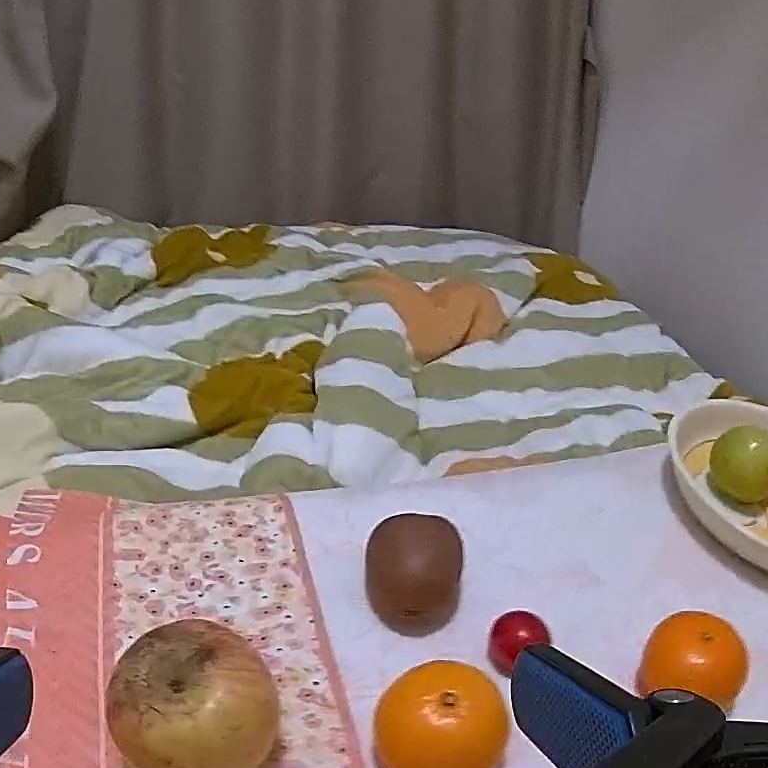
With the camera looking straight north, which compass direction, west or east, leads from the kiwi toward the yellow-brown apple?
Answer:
west
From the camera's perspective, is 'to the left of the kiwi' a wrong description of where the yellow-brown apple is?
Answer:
no
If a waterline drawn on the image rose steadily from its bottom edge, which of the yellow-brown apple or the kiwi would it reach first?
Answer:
the yellow-brown apple
